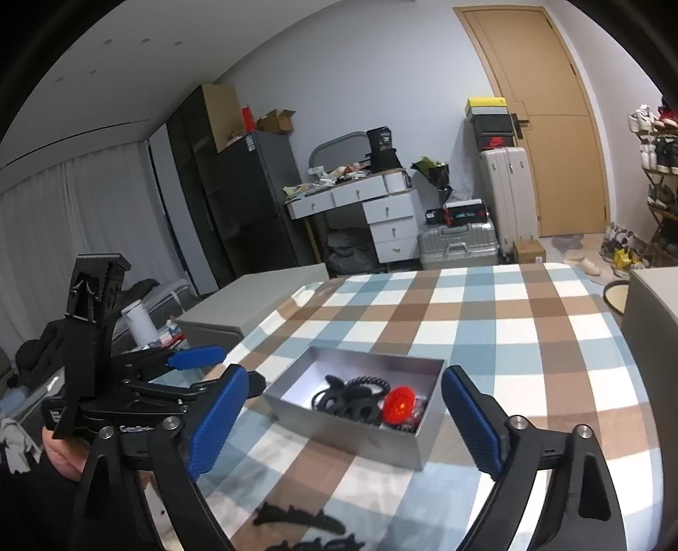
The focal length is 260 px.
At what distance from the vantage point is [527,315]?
0.341 meters

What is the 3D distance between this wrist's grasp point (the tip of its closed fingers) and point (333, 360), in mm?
203

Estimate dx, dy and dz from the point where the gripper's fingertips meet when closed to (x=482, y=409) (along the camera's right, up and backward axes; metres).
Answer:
(0.046, -0.003, 0.053)

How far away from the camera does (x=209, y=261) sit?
271.0 cm

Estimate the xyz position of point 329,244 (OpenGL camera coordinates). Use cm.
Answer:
(-14.1, 40.9, -211.4)

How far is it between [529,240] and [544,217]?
2.156 feet

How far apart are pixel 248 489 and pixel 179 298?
5.632 feet

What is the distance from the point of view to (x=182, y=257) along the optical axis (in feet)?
9.156

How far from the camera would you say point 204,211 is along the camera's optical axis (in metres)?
2.386

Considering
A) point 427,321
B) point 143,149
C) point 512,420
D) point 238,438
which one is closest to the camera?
point 512,420

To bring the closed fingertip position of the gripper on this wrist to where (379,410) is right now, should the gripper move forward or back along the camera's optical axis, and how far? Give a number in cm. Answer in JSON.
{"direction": "forward", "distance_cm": 12.4}

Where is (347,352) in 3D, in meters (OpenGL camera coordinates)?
(0.001, -0.068, -0.307)

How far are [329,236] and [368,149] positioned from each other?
80.3 centimetres

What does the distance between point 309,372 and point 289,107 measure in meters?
2.543

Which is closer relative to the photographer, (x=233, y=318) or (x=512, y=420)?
(x=512, y=420)

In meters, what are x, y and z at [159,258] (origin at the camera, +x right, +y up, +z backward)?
(-2.386, 0.461, -2.708)

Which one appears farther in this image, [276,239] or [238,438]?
[276,239]

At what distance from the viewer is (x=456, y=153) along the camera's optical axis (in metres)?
1.685

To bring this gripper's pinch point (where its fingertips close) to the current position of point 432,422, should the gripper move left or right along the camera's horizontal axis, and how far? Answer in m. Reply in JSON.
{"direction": "right", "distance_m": 0.076}

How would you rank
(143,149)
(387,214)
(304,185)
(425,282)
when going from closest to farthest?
1. (425,282)
2. (387,214)
3. (304,185)
4. (143,149)

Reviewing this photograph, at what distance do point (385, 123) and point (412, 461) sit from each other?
2218 millimetres

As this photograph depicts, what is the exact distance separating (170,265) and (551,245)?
4.048 metres

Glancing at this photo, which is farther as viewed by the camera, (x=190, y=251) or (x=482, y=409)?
(x=190, y=251)

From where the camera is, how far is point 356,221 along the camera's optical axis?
2209mm

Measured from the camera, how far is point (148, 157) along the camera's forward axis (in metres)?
2.276

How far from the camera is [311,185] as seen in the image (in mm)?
1901

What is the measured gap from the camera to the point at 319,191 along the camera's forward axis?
1.822 meters
